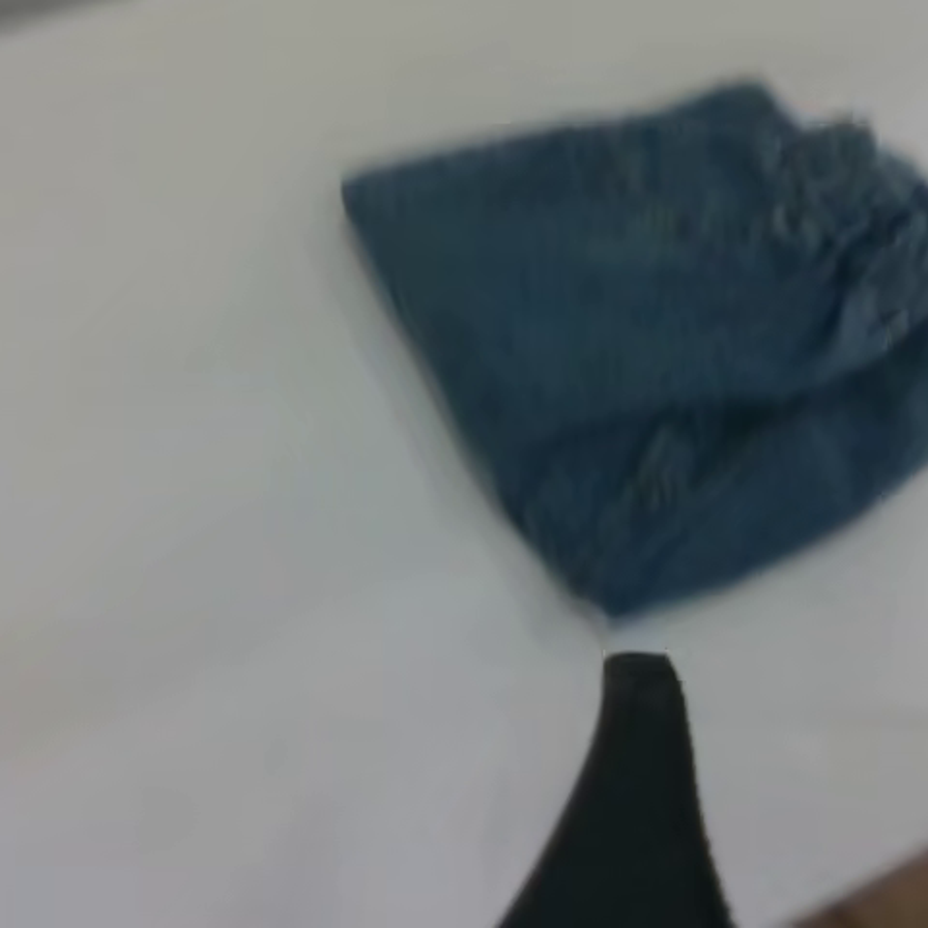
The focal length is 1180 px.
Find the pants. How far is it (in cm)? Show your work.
Location: (667, 329)
Edge pixels: (618, 120), (825, 533)
Span in pixels = sqrt((825 - 618)^2 + (533 - 120)^2) = 462 px
Actual span ≈ 22.1 cm
Distance = focal length * actual span / span in pixels = 1180 * 22.1 / 462 = 56.4 cm
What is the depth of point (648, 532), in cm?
50.3
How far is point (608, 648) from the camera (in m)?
0.508
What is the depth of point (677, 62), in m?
0.658
